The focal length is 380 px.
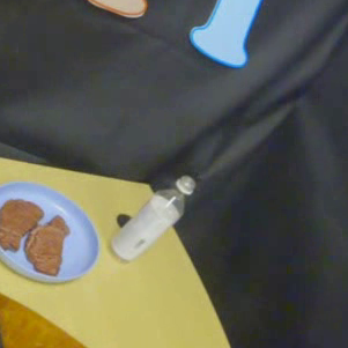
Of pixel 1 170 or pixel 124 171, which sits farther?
pixel 124 171

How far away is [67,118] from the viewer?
0.768 meters

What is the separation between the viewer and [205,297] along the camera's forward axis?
0.735m

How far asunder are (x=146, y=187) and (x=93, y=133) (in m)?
0.203

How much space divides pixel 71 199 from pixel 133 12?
42.9cm

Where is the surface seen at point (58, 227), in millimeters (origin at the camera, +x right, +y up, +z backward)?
(-179, -97, -576)

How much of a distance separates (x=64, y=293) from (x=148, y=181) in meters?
0.502

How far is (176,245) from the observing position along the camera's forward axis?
80.3cm

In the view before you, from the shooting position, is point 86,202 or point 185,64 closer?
point 86,202

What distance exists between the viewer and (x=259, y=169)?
1094 mm

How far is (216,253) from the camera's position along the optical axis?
3.701 feet

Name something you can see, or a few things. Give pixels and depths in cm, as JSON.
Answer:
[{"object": "small blue dish", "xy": [81, 246], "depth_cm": 58.2}, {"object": "wooden table", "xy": [152, 308], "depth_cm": 61.0}, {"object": "little white bottle", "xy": [152, 219], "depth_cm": 60.1}]

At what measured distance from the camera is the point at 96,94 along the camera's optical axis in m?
0.762

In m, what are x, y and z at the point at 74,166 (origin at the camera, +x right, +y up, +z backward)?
(-0.232, 0.022, -0.860)

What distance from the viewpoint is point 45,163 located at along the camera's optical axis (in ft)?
2.685

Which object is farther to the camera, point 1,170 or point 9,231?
point 1,170

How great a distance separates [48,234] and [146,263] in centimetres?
21.5

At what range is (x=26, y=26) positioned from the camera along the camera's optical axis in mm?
596
